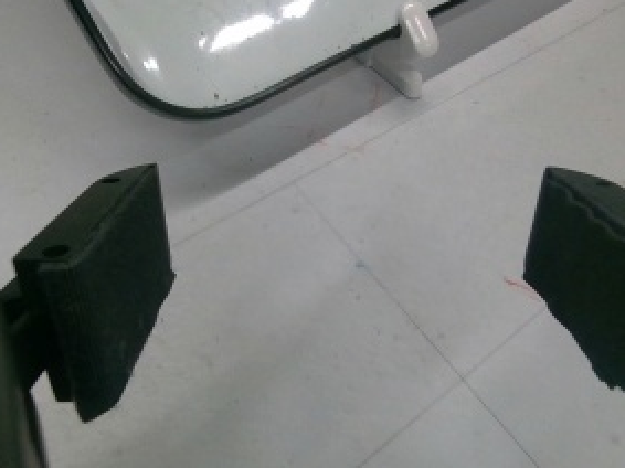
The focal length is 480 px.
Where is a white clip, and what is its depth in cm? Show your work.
Position in the image: (389, 58)
Edge pixels: (386, 81), (431, 23)
Size in pixels = √((431 − 386)² + (81 − 23)²) = 73 px
Physical size ≈ 3.2 cm
Distance from the camera = focal length × physical size ÷ size in pixels = 480 × 3.2 ÷ 73 = 21.0 cm
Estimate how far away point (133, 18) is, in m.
0.15
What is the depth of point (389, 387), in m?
0.15
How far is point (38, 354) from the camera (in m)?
0.07
